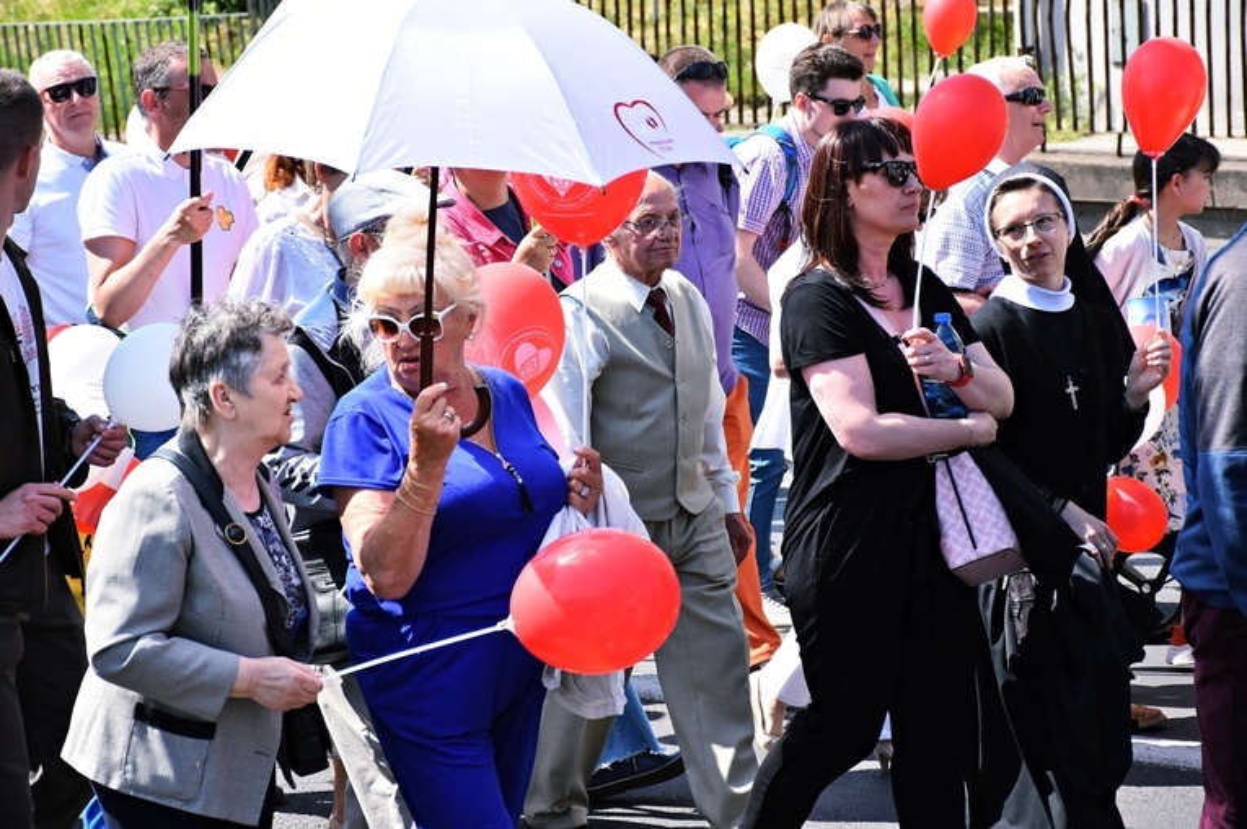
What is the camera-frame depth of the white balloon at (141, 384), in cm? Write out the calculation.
Opposite edges: (147, 325), (147, 432)
Real size parallel to the image plane ≈ 28.5 cm
Size in pixels = 432 − 325 = 107 px
Focal length ≈ 3770 px
Distance = focal length × real size ÷ size in pixels = 3770 × 28.5 ÷ 107 = 1004.2 cm
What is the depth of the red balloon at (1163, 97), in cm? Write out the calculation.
Opposite edges: (1157, 37), (1157, 158)
Real size parallel to the image plane ≈ 39.2 cm
Size in pixels = 158 − 37 = 121 px
Distance = focal length × real size ÷ size in pixels = 3770 × 39.2 ÷ 121 = 1221.4 cm
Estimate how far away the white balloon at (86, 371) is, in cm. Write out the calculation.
Opposite edges: (84, 323), (84, 418)
Real size parallel to the image plane ≈ 27.3 cm
Size in pixels = 418 − 323 = 95 px
Distance = focal length × real size ÷ size in pixels = 3770 × 27.3 ÷ 95 = 1083.4 cm
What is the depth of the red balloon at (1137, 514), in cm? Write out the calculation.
Opposite edges: (1132, 477), (1132, 554)
Real size parallel to the image plane ≈ 24.2 cm
Size in pixels = 554 − 477 = 77 px
Distance = focal length × real size ÷ size in pixels = 3770 × 24.2 ÷ 77 = 1184.9 cm
